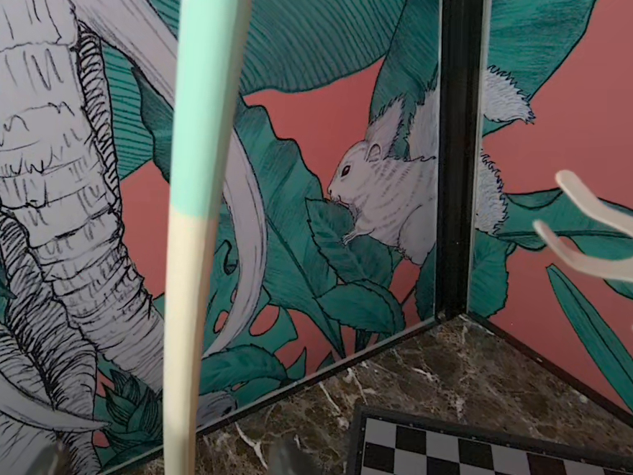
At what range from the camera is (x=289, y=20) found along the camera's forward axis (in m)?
0.50

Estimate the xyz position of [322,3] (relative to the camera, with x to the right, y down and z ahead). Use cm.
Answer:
(0.4, -22.8, 51.4)

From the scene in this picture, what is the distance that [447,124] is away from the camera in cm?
67.2

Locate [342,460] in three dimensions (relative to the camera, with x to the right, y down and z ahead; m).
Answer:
(0.017, 0.219, 0.572)

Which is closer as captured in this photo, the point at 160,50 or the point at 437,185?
the point at 160,50

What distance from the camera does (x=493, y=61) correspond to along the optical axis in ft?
2.05

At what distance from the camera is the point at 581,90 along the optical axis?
0.57 meters

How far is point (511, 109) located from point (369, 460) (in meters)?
0.39

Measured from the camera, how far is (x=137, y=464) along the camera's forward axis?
0.60 metres

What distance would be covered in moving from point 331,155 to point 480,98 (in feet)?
0.63

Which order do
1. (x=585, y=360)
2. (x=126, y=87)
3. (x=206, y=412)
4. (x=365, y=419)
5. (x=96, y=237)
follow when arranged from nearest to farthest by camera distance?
(x=126, y=87), (x=96, y=237), (x=365, y=419), (x=206, y=412), (x=585, y=360)

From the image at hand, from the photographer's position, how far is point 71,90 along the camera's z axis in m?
0.39

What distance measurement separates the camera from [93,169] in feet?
1.41

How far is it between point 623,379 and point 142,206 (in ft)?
1.77

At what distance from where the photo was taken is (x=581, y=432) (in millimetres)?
614

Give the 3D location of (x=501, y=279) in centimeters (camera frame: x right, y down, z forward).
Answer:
(22.0, 4.6, 73.6)

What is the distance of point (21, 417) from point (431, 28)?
0.63 meters

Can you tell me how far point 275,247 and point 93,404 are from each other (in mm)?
278

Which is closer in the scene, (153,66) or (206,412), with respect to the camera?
(153,66)

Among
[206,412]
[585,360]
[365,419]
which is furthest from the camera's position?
[585,360]

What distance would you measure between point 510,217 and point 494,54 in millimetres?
185

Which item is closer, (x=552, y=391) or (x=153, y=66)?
(x=153, y=66)

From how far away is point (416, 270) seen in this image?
2.518 ft
